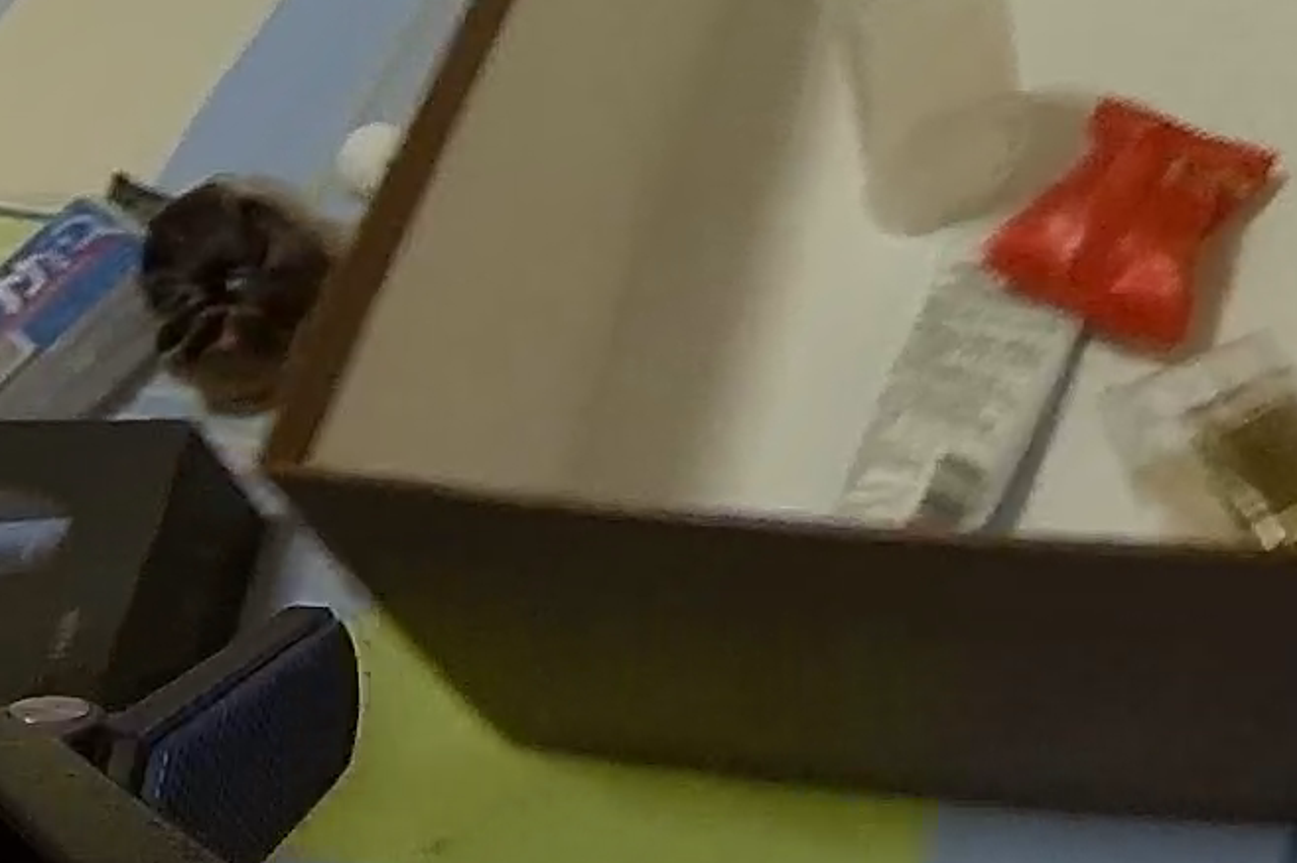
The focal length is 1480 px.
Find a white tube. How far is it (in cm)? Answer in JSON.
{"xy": [964, 387], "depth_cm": 34.0}
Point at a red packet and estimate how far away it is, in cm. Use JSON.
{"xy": [1136, 209], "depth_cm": 35.9}
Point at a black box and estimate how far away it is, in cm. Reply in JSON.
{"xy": [18, 584], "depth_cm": 30.4}
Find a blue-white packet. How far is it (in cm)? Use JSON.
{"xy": [28, 318], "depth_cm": 38.7}
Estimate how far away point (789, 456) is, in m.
0.35
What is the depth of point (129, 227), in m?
0.41
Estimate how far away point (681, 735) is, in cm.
28.7
